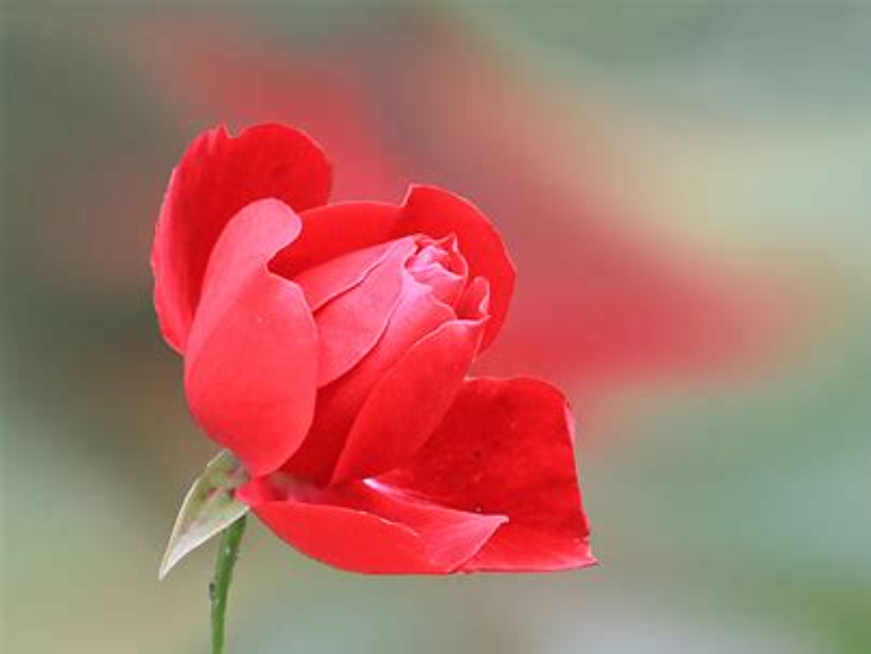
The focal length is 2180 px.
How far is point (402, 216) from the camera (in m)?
0.301
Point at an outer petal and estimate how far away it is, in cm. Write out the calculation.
Position in the image: (253, 344)
Edge pixels: (253, 203), (255, 473)
Size in pixels = sqrt((255 - 253)**2 + (473 - 203)**2) = 270 px
Real size ~ 3.4 cm
Distance = focal length * real size / size in pixels = 2180 * 3.4 / 270 = 27.5 cm
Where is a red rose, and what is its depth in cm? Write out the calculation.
Position in the image: (361, 363)
Edge pixels: (184, 156), (533, 566)
Size in pixels = sqrt((533 - 184)**2 + (566 - 156)**2) = 538 px
Real size ~ 7.1 cm
Distance = focal length * real size / size in pixels = 2180 * 7.1 / 538 = 28.8 cm
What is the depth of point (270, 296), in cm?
27.4
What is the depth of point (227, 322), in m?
0.278
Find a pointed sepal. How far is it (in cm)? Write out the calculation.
Position in the image: (205, 508)
Edge pixels: (160, 579), (238, 460)
Size in pixels = sqrt((238 - 160)**2 + (579 - 460)**2) = 142 px
Real size ~ 1.8 cm
Distance = focal length * real size / size in pixels = 2180 * 1.8 / 142 = 27.6 cm
